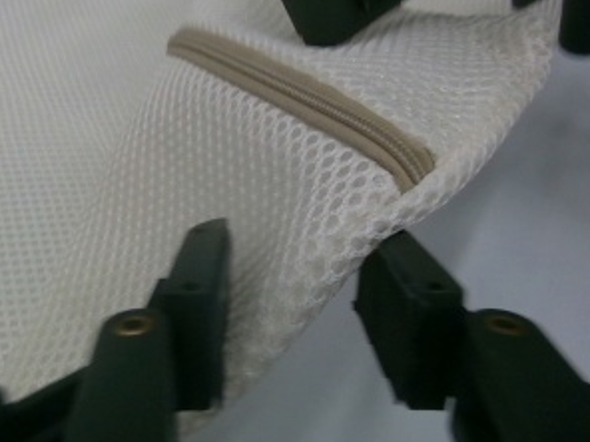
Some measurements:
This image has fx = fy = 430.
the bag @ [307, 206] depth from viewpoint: 10.9 cm
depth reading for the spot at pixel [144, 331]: 6.9 cm
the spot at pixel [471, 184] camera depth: 23.4 cm
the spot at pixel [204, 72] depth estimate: 14.9 cm
